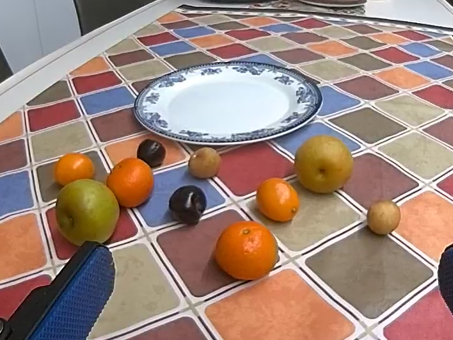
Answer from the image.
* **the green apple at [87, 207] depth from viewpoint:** 0.240m.
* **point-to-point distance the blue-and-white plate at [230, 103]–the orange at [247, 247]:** 0.252m.
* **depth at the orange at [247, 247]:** 0.231m.
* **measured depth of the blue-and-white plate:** 0.459m.
